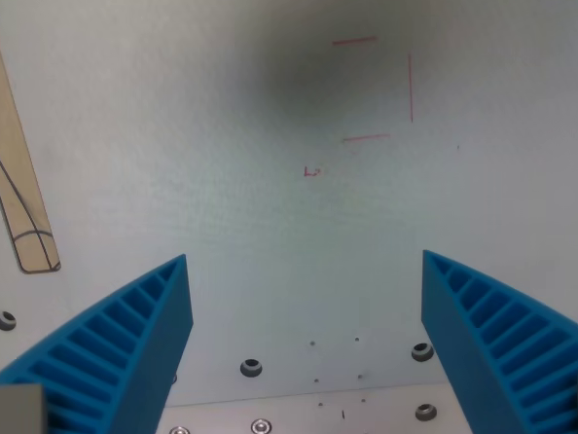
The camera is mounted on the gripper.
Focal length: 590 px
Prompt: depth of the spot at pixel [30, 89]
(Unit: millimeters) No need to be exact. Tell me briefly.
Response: Looks like 332mm.

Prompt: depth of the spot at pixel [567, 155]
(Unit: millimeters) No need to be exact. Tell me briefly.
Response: Looks like 348mm.

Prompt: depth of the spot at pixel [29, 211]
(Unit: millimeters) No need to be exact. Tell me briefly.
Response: Looks like 359mm.

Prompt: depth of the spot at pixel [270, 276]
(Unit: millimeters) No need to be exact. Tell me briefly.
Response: Looks like 378mm.

